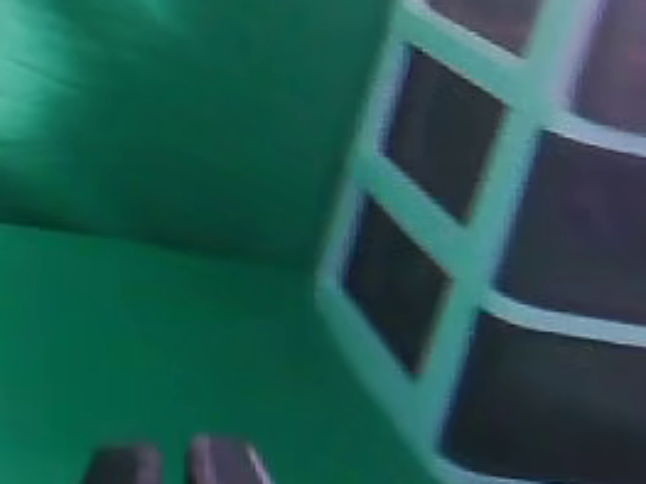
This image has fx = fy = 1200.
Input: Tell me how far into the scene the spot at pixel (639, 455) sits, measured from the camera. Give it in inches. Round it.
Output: About 26 in.
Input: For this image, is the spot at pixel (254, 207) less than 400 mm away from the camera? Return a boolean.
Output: False
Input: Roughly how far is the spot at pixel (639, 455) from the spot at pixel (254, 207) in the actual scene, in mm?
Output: About 289 mm.
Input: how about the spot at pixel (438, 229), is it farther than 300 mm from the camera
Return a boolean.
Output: True
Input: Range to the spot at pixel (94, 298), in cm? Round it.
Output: About 71 cm.
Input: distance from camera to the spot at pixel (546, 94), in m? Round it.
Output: About 0.58 m.
